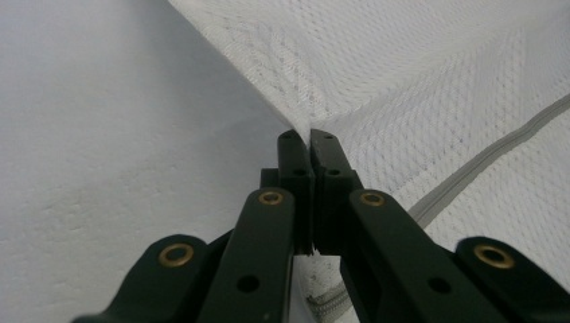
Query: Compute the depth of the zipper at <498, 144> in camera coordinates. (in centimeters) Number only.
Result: 19.4
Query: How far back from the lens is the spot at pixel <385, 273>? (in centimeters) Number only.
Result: 5.7
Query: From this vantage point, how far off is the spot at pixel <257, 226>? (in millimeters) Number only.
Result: 66
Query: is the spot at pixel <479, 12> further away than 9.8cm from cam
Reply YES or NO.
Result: YES
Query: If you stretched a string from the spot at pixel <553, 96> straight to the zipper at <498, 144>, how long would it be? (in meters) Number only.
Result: 0.088
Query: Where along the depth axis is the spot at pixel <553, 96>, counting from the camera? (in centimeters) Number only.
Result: 23.0
